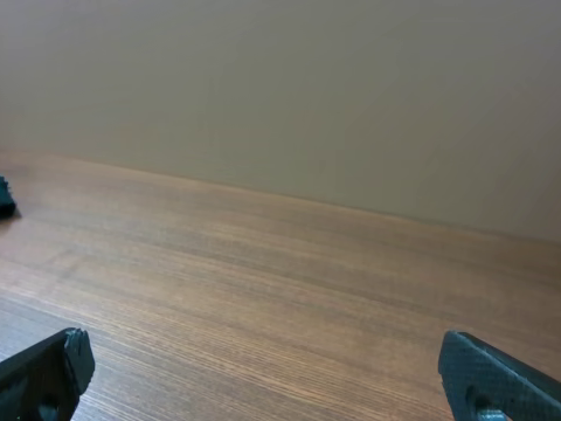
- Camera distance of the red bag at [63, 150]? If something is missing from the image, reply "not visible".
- not visible
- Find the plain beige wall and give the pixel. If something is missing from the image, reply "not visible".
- [305, 94]
